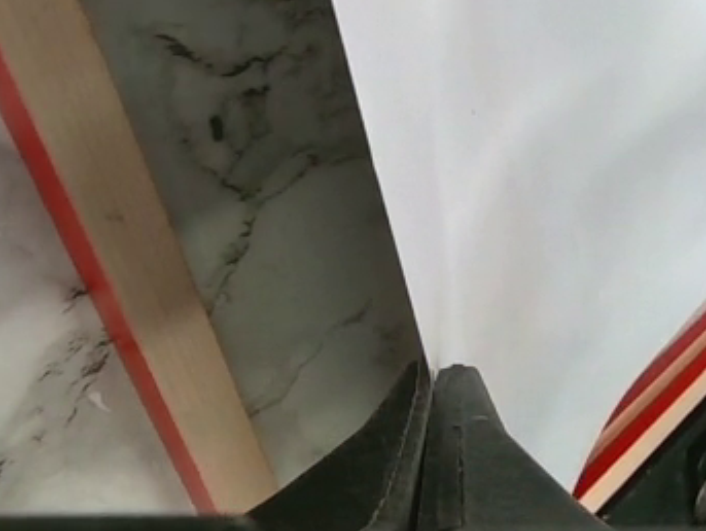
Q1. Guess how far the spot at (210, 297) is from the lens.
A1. Roughly 20.3 centimeters from the viewpoint.

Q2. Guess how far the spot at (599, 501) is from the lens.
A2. Roughly 31.8 centimeters from the viewpoint.

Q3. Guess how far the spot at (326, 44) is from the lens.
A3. Roughly 20.4 centimeters from the viewpoint.

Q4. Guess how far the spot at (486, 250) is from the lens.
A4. Roughly 23.4 centimeters from the viewpoint.

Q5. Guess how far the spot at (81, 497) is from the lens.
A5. Roughly 19.7 centimeters from the viewpoint.

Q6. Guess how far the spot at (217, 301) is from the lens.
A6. Roughly 20.5 centimeters from the viewpoint.

